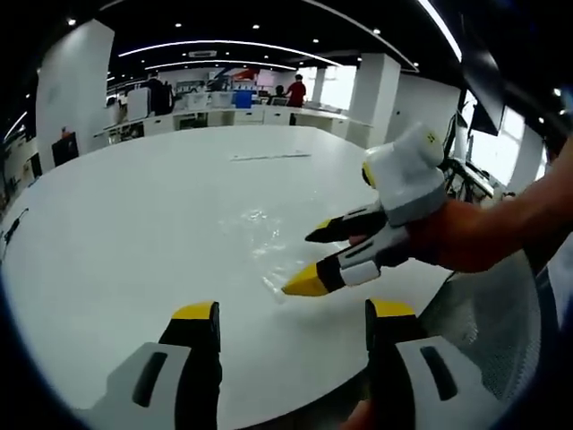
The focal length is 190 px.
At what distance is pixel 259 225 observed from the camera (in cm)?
31.7

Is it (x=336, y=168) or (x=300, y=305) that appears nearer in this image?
(x=300, y=305)

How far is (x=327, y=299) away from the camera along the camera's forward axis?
218 millimetres

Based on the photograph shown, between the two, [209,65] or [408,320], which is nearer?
[408,320]

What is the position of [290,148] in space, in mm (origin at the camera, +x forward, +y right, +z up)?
(726, -3, 269)

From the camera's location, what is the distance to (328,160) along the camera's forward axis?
0.660 metres

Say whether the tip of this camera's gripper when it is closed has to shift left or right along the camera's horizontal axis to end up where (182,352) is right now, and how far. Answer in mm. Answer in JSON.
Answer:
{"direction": "left", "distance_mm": 41}

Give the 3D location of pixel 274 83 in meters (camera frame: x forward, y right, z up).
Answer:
(5.614, -0.610, 4.742)

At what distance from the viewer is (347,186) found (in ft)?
1.646

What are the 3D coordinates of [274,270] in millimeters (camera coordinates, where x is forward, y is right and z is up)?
(245, -23, -73)

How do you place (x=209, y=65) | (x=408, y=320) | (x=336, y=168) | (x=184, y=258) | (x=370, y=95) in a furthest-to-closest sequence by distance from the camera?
(x=209, y=65) > (x=370, y=95) > (x=336, y=168) > (x=184, y=258) > (x=408, y=320)

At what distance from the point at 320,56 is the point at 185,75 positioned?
4.427 meters

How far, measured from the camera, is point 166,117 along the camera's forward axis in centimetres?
162.4

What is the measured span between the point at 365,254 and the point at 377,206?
3.37 inches

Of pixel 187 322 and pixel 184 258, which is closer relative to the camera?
pixel 187 322

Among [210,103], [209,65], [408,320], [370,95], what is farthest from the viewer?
[209,65]

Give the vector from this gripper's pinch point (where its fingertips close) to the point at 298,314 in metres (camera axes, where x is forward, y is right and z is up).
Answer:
(0.073, 0.011, -0.063)

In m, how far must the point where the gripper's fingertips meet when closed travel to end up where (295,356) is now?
0.098

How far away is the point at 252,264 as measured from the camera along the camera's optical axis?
248mm

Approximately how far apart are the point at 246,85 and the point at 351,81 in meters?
3.300

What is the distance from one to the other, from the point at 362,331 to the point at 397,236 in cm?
12.7

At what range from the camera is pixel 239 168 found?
494 millimetres

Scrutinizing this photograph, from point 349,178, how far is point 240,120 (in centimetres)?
222.4

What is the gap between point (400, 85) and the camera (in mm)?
3462

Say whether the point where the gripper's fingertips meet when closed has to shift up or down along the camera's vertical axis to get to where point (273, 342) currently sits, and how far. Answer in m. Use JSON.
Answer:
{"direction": "down", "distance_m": 0.082}

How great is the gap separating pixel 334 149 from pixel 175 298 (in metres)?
0.841

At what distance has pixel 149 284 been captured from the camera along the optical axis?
0.601 feet
